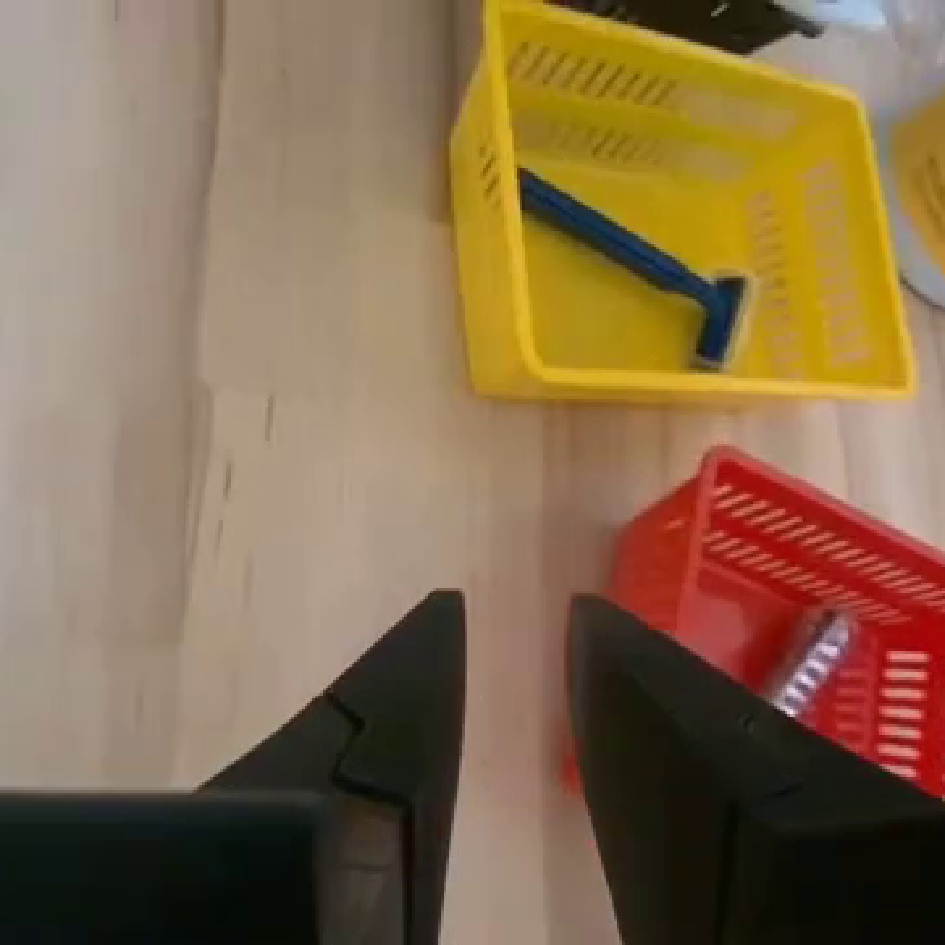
To line the tool tip up with the small yellow plastic basket near (x=707, y=145), do you move up or down in the image? Tell me briefly.
In the picture, up.
how far is the red plastic basket near (x=749, y=549) away from the gripper tips
A rough figure will do. Tell me briefly.
My estimate: 0.20m.
In gripper-forward terms, how far away is the small yellow plastic basket near (x=707, y=145) from the tips? A rough figure will do. Tell me briefly.
0.24m forward.
